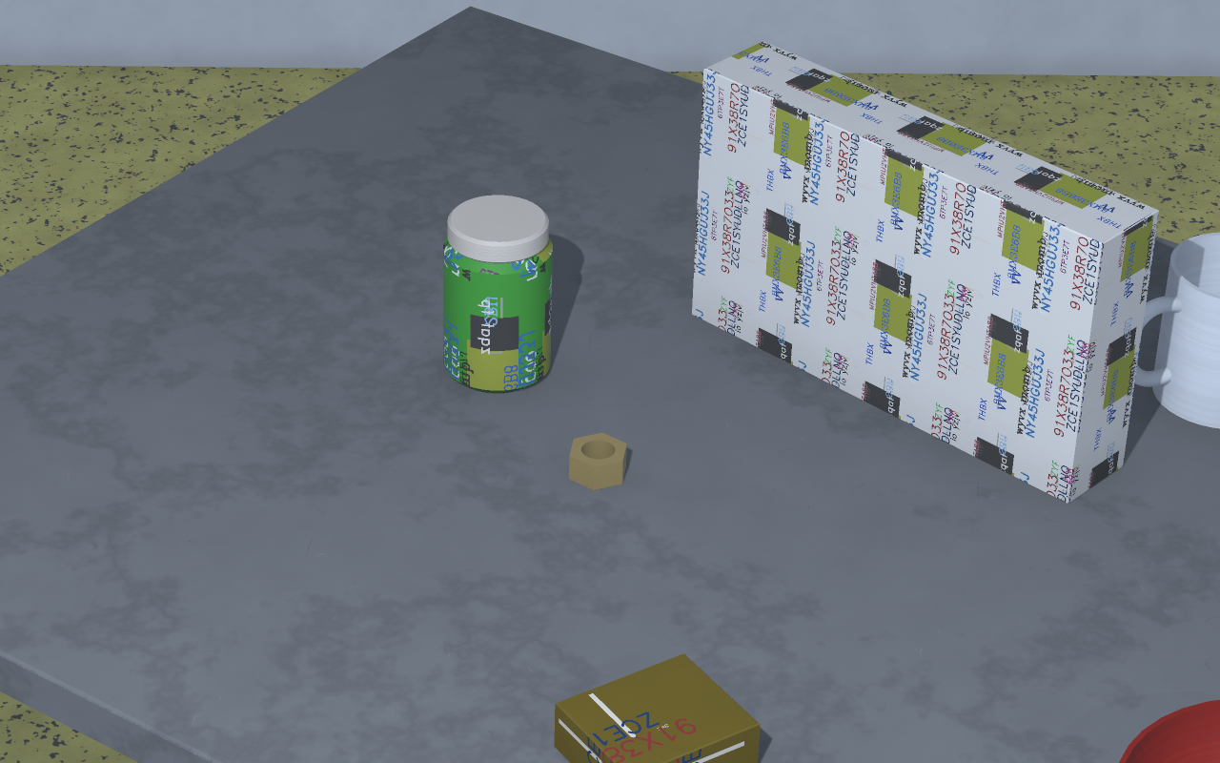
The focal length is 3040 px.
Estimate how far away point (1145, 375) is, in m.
1.876
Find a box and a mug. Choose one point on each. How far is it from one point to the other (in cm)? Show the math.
Box: pixel (922, 267), depth: about 181.4 cm
Mug: pixel (1189, 334), depth: about 185.9 cm
Difference in the image plane: about 17.2 cm
Depth difference = 185.9 - 181.4 = 4.5 cm
Total distance = sqrt(difference in the image plane^2 + depth difference^2) = sqrt(17.2^2 + 4.5^2) = 17.8 cm
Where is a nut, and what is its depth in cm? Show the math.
Pixel: (598, 461)
Edges: (569, 461), (625, 461)
Size in pixels = 625 - 569 = 56 px
Real size: about 3.3 cm
Distance from the camera = focal length * real size / size in pixels = 3040 * 3.3 / 56 = 179.1 cm
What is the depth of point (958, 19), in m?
3.873
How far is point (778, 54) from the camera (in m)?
1.897
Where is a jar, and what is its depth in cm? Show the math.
Pixel: (498, 294)
Edges: (498, 195), (498, 393)
Size in pixels = 393 - 195 = 198 px
Real size: about 12.2 cm
Distance from the camera = focal length * real size / size in pixels = 3040 * 12.2 / 198 = 187.3 cm
